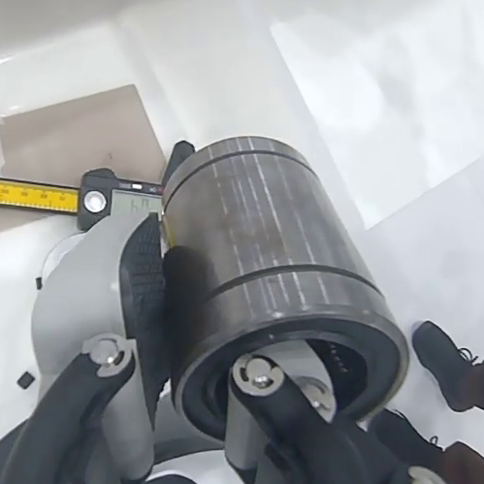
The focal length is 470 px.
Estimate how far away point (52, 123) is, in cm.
26.6
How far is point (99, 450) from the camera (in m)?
0.089
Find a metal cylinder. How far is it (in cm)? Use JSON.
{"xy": [263, 262], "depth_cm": 10.5}
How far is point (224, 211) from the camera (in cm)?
11.9
